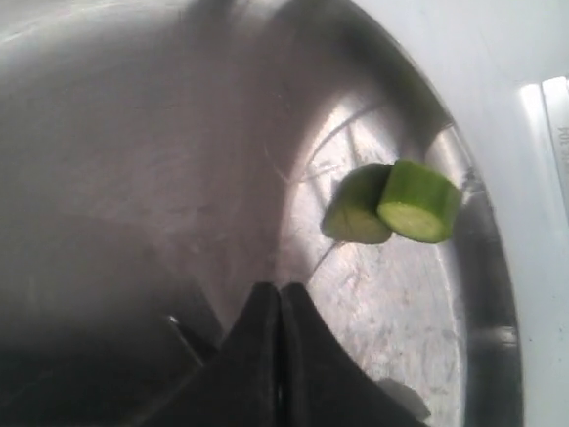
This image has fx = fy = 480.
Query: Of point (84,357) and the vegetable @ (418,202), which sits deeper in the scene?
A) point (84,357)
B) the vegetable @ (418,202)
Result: B
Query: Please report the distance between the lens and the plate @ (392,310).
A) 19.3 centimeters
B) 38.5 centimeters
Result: A
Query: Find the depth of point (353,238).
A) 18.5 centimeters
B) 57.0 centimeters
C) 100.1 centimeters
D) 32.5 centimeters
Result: A
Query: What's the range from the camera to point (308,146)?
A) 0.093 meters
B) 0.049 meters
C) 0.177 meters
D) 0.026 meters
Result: C
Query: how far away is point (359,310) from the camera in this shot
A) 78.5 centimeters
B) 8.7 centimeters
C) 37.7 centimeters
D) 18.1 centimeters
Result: D
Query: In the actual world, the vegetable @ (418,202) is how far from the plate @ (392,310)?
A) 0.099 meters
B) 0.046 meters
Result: B
